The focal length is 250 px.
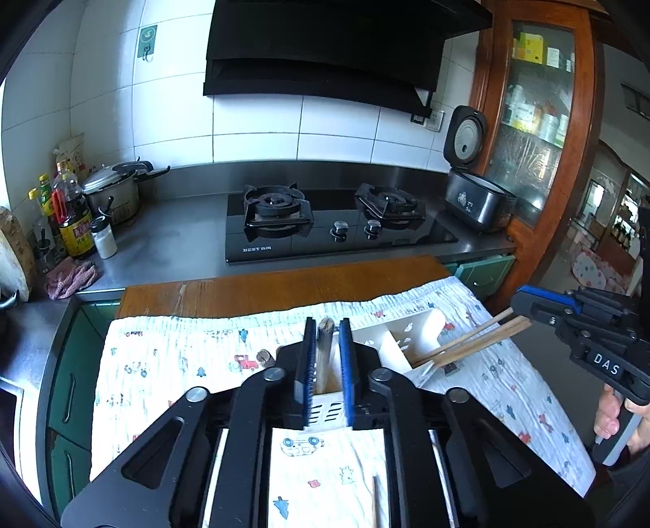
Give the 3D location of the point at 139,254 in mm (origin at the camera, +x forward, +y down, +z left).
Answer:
(532, -23, 503)

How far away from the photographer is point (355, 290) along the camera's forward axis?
20.27 inches

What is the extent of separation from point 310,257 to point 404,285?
23.3 centimetres

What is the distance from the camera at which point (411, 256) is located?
26.62 inches

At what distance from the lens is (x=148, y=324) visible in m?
0.357

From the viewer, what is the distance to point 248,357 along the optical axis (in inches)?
13.92

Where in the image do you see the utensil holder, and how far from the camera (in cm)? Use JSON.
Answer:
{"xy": [410, 325], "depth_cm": 28.1}

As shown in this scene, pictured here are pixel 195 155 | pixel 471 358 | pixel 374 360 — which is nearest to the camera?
pixel 374 360

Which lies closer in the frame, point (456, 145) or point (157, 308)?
point (157, 308)

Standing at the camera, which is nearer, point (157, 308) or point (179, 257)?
point (157, 308)

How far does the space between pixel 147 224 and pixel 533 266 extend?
148.8 cm

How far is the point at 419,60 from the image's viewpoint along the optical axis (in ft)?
2.288

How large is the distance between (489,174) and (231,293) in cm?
127.0

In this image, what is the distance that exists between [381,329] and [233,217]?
61.9cm

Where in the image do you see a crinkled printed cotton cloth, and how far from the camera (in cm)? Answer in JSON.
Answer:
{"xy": [170, 365], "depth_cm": 31.0}

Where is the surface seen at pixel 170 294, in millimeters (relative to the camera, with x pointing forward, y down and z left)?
(432, 65, 317)

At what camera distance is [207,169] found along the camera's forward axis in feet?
2.655

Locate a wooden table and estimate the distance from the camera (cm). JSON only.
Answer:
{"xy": [284, 284], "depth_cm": 50.5}

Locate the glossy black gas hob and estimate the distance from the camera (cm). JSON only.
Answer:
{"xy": [325, 240], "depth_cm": 68.2}

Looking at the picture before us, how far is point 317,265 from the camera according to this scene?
59.4 cm

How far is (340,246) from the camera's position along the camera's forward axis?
666 mm
